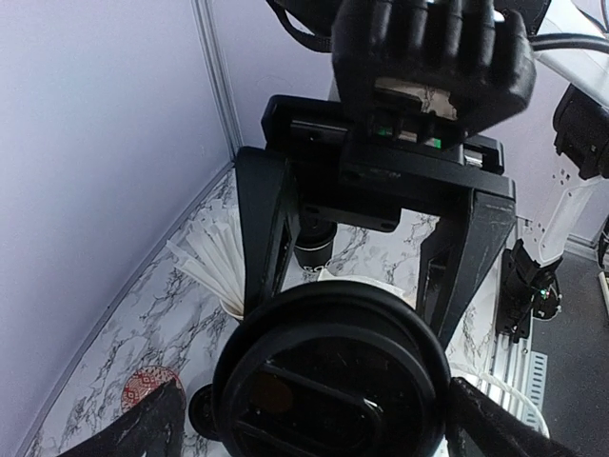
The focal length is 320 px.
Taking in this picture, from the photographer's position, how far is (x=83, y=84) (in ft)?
1.39

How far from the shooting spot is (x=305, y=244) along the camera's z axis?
1.713ft

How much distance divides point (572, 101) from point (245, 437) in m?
0.42

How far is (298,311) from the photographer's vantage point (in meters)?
0.10

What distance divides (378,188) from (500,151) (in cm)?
5.5

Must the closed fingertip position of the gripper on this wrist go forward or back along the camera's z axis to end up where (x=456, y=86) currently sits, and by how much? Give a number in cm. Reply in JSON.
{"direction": "back", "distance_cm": 4.7}

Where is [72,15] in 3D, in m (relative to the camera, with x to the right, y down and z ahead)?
(-0.397, -0.366, 0.347)

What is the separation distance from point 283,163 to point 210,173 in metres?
0.78

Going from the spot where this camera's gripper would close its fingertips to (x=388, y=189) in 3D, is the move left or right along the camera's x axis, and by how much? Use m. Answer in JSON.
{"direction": "right", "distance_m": 0.030}

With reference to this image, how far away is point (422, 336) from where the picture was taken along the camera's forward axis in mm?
94

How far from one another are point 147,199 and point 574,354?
940 millimetres

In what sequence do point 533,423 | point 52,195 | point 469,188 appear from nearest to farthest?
point 469,188 < point 533,423 < point 52,195

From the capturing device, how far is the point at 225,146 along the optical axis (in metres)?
0.86

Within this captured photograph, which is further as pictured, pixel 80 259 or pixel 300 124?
pixel 80 259

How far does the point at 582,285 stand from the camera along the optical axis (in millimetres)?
523

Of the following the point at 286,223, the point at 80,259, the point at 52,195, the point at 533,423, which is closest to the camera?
the point at 286,223

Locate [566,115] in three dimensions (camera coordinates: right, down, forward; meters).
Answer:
(0.294, -0.137, 0.270)

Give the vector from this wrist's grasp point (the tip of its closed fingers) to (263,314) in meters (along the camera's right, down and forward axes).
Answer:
(-0.016, -0.028, 0.007)

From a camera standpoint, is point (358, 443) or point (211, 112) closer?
point (358, 443)

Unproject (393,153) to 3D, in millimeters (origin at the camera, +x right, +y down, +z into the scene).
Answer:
(30, -29, 111)

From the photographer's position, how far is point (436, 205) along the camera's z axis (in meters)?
0.12

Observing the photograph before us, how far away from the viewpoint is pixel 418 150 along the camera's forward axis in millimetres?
111

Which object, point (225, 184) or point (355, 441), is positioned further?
point (225, 184)

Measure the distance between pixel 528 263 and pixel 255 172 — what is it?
1.616 feet

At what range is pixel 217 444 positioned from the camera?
0.41 metres

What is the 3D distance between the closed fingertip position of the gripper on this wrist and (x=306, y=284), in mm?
39

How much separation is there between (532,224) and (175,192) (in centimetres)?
74.5
